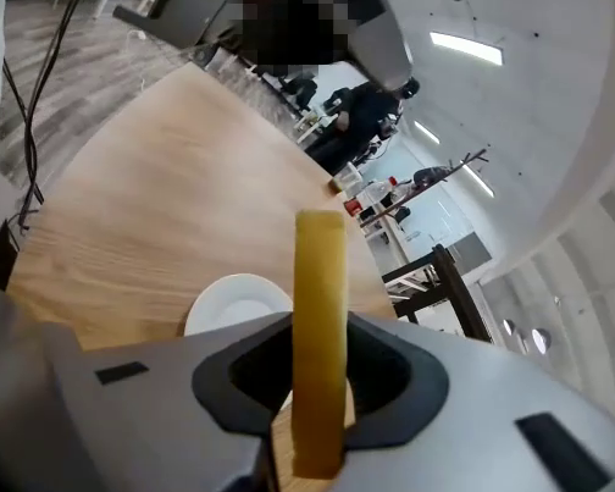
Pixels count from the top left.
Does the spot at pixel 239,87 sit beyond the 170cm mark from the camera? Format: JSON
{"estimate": true}
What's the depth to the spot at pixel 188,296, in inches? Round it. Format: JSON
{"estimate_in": 7}
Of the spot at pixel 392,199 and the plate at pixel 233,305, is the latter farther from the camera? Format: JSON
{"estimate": false}
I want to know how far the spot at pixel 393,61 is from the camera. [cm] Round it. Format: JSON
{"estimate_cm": 7}
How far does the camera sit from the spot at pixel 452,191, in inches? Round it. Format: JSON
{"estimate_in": 165}
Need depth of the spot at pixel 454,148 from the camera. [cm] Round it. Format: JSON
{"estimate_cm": 389}
